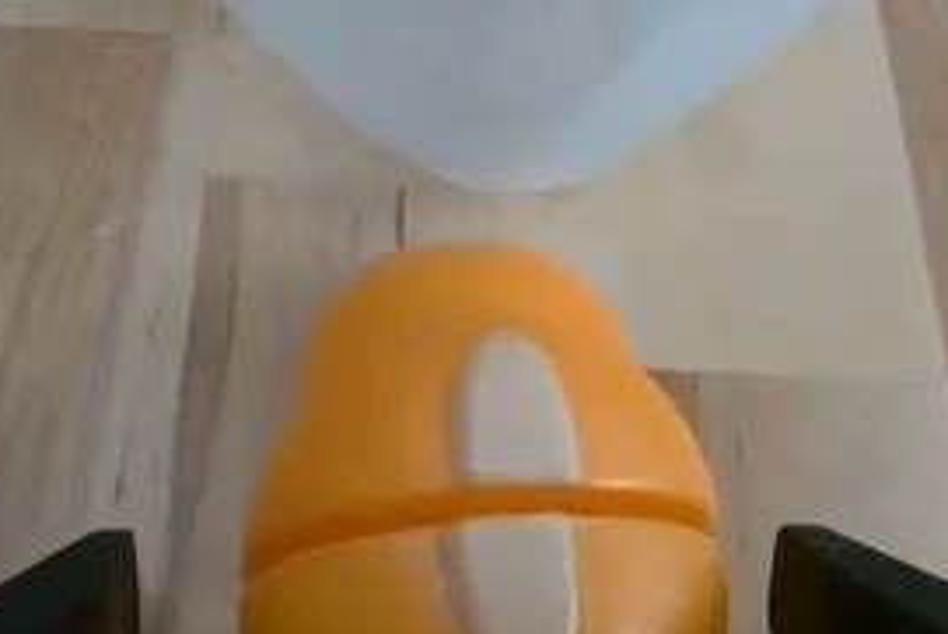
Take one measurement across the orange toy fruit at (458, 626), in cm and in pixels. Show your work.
True span ~ 4.0 cm
Edge pixels: (243, 626), (725, 626)
Apparent span = 725 - 243 = 482 px
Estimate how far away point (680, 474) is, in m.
0.09
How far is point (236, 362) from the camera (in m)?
0.13
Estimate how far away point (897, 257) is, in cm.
14.2
